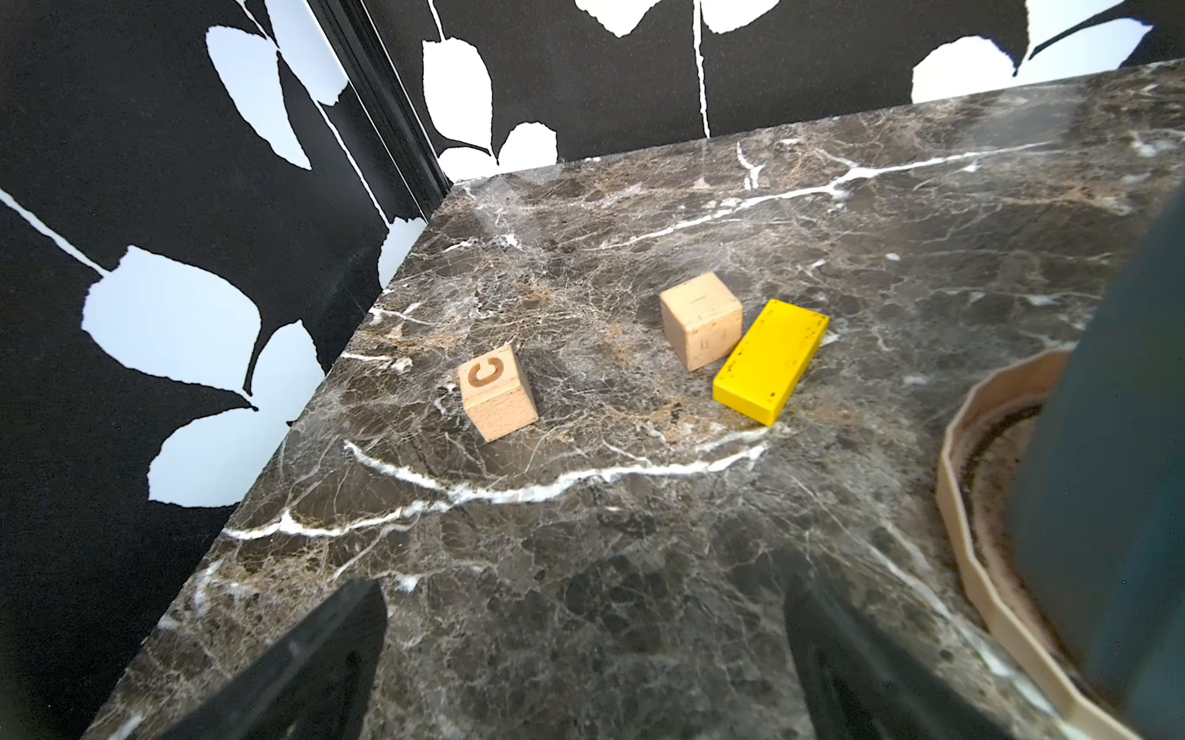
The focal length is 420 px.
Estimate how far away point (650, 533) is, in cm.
16.8
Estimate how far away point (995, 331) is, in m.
0.185
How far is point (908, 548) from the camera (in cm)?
14.3
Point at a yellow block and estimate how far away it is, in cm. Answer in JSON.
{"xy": [767, 363], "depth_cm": 18.6}
